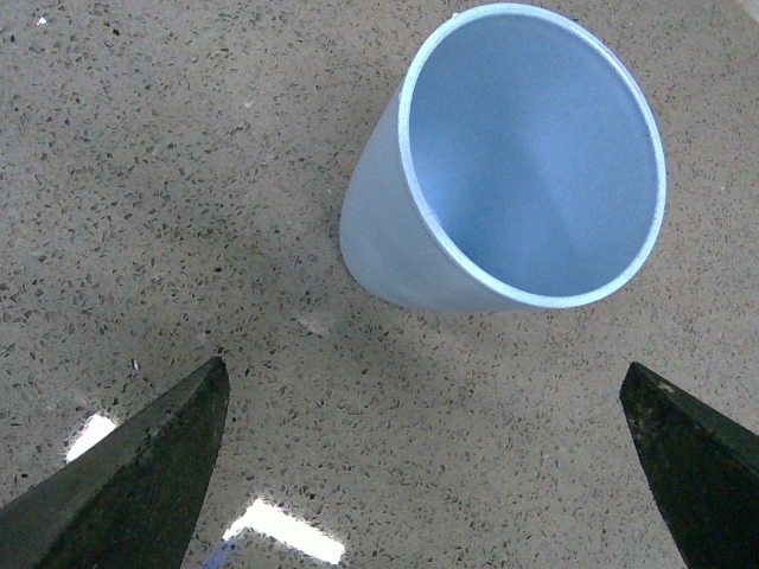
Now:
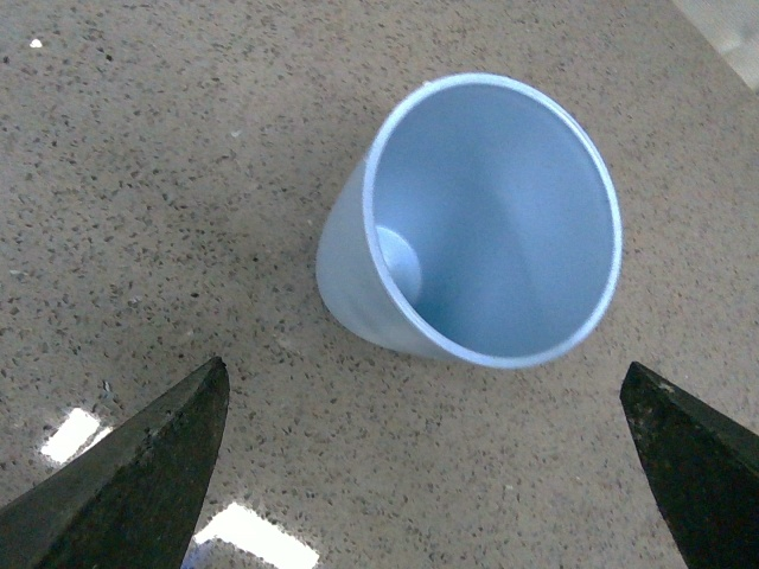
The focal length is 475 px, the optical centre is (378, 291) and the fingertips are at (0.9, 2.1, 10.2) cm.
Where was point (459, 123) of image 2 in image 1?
[486, 62]
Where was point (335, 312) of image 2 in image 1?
[363, 277]
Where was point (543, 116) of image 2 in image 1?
[574, 47]
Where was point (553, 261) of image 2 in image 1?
[590, 207]
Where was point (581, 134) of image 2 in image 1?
[616, 63]
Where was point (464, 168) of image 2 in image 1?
[490, 117]
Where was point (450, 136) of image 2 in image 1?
[476, 78]
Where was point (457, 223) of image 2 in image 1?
[483, 180]
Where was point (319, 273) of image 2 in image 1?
[344, 238]
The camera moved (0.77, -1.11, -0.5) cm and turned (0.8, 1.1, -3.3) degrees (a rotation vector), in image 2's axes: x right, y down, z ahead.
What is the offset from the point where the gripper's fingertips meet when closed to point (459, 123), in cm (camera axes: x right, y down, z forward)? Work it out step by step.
In image 1: (486, 62)
Lens distortion: small
With the camera's turn undone = (486, 62) rotated by (-0.8, -1.1, 3.3) degrees = (488, 77)
Parallax in y = 77 - 123 = -46 px
Pixels from centre = 77 - 291 = -214 px
Depth = (focal length · move down - pixels from centre · move ahead) / parallax = (475 · (-1.11) - (-214) · (-0.5)) / (-46) = (-527.25 - 107) / (-46) = -634.25 / (-46) = 13.8 cm
Right of the camera = (x - centre x) · depth / focal length = (459 - 378) · 13.8 / 475 = 2.4 cm
Down from the camera = (y - centre y) · depth / focal length = (123 - 291) · 13.8 / 475 = -4.9 cm
From the fingertips = (right, down, depth) - fingertips = (2.4, -4.9, 13.8) - (0.9, 2.1, 10.2) = (1.5, -7.0, 3.6) cm
Would the fingertips close on that exact spot? no
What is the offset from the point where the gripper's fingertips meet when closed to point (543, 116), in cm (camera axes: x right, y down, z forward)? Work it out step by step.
In image 1: (574, 47)
Lens distortion: small
With the camera's turn undone = (574, 47) rotated by (-0.8, -1.1, 3.3) degrees = (575, 68)
Parallax in y = 68 - 116 = -48 px
Pixels from centre = 68 - 291 = -223 px
Depth = (focal length · move down - pixels from centre · move ahead) / parallax = (475 · (-1.11) - (-223) · (-0.5)) / (-48) = (-527.25 - 111.5) / (-48) = -638.75 / (-48) = 13.3 cm
Right of the camera = (x - centre x) · depth / focal length = (543 - 378) · 13.3 / 475 = 4.6 cm
Down from the camera = (y - centre y) · depth / focal length = (116 - 291) · 13.3 / 475 = -4.9 cm
From the fingertips = (right, down, depth) - fingertips = (4.6, -4.9, 13.3) - (0.9, 2.1, 10.2) = (3.7, -7.0, 3.1) cm
Would the fingertips close on that exact spot? no
